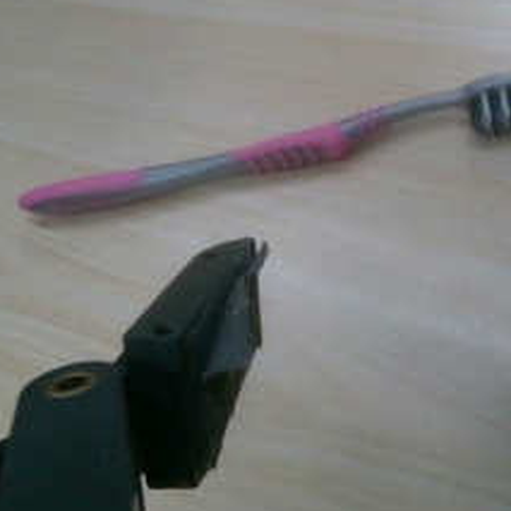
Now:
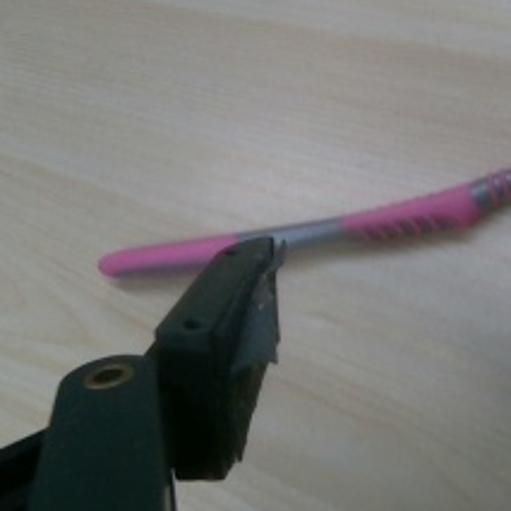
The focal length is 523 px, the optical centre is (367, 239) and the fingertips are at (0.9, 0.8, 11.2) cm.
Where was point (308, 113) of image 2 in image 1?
[218, 82]
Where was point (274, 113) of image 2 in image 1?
[190, 83]
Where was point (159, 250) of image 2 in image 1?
[75, 187]
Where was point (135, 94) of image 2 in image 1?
[72, 74]
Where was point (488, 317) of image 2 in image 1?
[357, 230]
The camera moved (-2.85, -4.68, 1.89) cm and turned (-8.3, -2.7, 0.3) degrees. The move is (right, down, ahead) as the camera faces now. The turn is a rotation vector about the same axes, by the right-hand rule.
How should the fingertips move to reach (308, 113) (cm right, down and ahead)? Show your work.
In image 1: (218, 82)
Lens distortion: small
With the camera's turn undone = (218, 82) rotated by (8.3, 2.7, -0.3) degrees = (236, -2)
Parallax in y = -2 - 113 = -115 px
Pixels from centre = -2 - 239 = -241 px
Depth = (focal length * move down - pixels from centre * move ahead) / parallax = (523 * (-4.68) - (-241) * 1.89) / (-115) = (-2447.64 - (-455.49)) / (-115) = -1992.15 / (-115) = 17.3 cm
Right of the camera = (x - centre x) * depth / focal length = (308 - 367) * 17.3 / 523 = -2.0 cm
Down from the camera = (y - centre y) * depth / focal length = (113 - 239) * 17.3 / 523 = -4.2 cm
Offset = (right, down, depth) - fingertips = (-2.0, -4.2, 17.3) - (0.9, 0.8, 11.2) = (-2.9, -5.0, 6.1) cm
If I closed now, would that point be between the fingertips? no
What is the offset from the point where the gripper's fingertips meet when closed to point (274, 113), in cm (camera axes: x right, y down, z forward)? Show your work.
In image 1: (190, 83)
Lens distortion: small
With the camera's turn undone = (190, 83) rotated by (8.3, 2.7, -0.3) degrees = (207, 0)
Parallax in y = 0 - 113 = -113 px
Pixels from centre = 0 - 239 = -239 px
Depth = (focal length * move down - pixels from centre * move ahead) / parallax = (523 * (-4.68) - (-239) * 1.89) / (-113) = (-2447.64 - (-451.71)) / (-113) = -1995.93 / (-113) = 17.7 cm
Right of the camera = (x - centre x) * depth / focal length = (274 - 367) * 17.7 / 523 = -3.1 cm
Down from the camera = (y - centre y) * depth / focal length = (113 - 239) * 17.7 / 523 = -4.3 cm
Offset = (right, down, depth) - fingertips = (-3.1, -4.3, 17.7) - (0.9, 0.8, 11.2) = (-4.0, -5.1, 6.5) cm
If I closed now, would that point be between the fingertips? no
